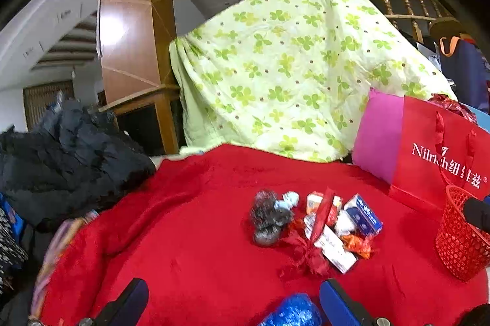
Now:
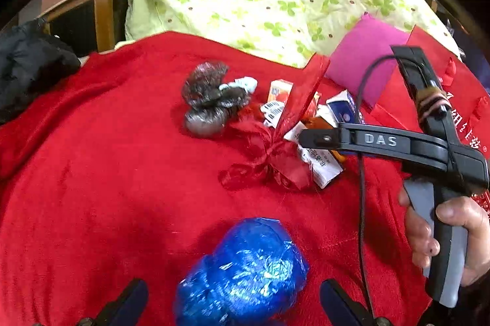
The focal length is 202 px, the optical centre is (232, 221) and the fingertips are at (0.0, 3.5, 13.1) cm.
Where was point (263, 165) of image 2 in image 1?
[303, 264]
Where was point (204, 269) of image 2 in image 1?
[271, 317]
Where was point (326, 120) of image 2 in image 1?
[345, 221]
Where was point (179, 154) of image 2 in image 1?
[252, 259]
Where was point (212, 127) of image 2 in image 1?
[271, 241]
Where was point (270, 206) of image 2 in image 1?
[307, 288]
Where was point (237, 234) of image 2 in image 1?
[287, 300]
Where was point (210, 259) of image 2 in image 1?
[274, 313]
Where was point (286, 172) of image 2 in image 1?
[316, 267]
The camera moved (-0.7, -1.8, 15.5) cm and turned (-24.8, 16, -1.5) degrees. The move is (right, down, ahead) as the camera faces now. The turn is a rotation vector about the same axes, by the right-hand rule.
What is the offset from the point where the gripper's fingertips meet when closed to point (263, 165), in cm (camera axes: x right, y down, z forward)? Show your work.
Match in image 1: (303, 264)
Lens distortion: too large to triangulate
Depth ≈ 21.0 cm
Right of the camera ≈ 3.3 cm
Down from the camera ≈ -6.1 cm
Offset = (right, down, depth) − fingertips = (3.3, -6.1, 21.0) − (0.0, 3.5, 13.1) = (3.3, -9.6, 7.9) cm
Would the fingertips close on that exact spot? no
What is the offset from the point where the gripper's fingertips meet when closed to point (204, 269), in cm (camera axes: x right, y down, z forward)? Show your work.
Match in image 1: (271, 317)
Lens distortion: too large to triangulate
Depth ≈ 11.7 cm
Right of the camera = (x − centre x) × depth / focal length = (204 − 232) × 11.7 / 202 = -1.6 cm
Down from the camera = (y − centre y) × depth / focal length = (269 − 221) × 11.7 / 202 = 2.8 cm
Offset = (right, down, depth) − fingertips = (-1.6, 2.8, 11.7) − (0.0, 3.5, 13.1) = (-1.6, -0.7, -1.4) cm
Would the fingertips close on that exact spot? yes
